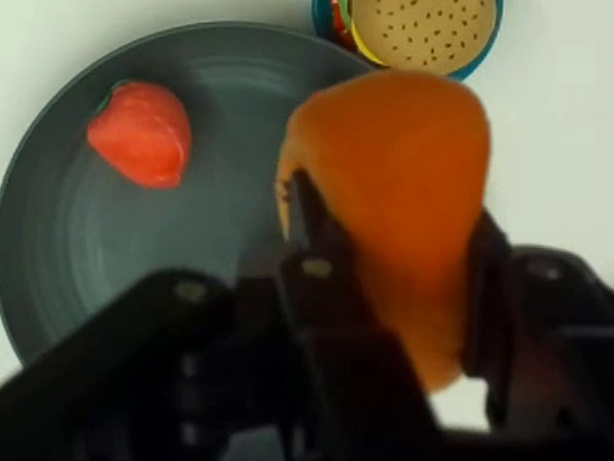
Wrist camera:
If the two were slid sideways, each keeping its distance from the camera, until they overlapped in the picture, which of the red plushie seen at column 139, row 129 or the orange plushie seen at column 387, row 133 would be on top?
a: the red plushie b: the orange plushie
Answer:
b
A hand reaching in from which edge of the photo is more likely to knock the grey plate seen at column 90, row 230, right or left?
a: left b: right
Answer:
a
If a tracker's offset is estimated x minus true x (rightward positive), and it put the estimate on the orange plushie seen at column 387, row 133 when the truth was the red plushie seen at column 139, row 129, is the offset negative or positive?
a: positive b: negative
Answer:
a
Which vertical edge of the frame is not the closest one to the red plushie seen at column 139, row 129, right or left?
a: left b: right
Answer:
b
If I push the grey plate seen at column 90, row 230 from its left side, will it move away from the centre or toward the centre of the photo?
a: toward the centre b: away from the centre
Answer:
a
